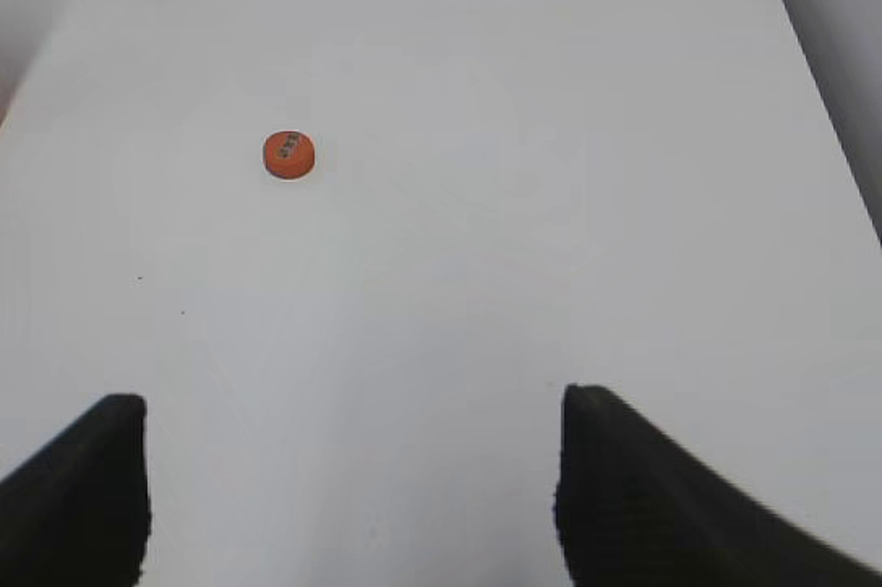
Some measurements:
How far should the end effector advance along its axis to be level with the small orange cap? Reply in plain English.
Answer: Moving straight along its axis, the tool tip reaches the level of the small orange cap after 0.343 meters.
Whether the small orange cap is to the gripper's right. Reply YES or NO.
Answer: NO
